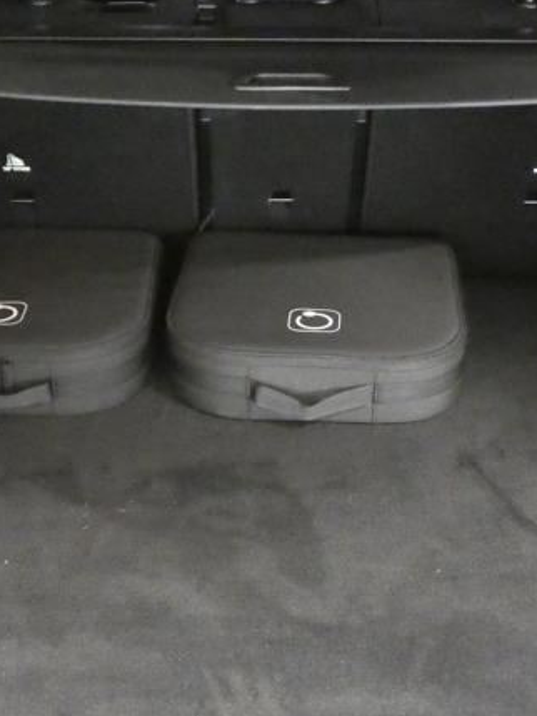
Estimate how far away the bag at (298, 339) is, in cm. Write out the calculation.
Endpoints: (166, 322), (466, 333)
True size ≈ 40.0 cm
Size in pixels = sqrt((466 - 166)^2 + (333 - 322)^2) = 300 px
Focal length ≈ 1150 px
Depth = focal length * true size / size in pixels = 1150 * 40.0 / 300 = 153.3 cm
